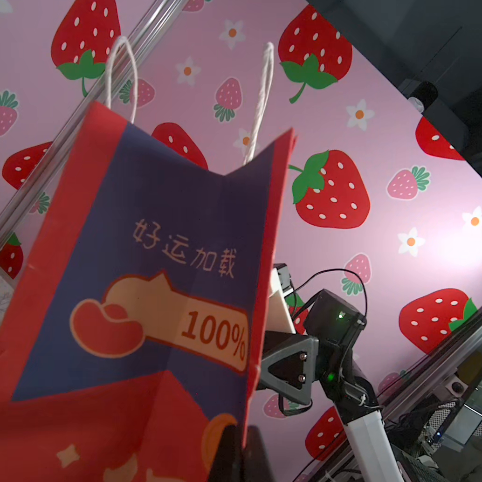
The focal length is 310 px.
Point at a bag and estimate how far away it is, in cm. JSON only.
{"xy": [120, 375], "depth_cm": 11.5}
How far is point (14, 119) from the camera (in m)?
0.637
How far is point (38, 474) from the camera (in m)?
0.103
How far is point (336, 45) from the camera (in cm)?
67.3
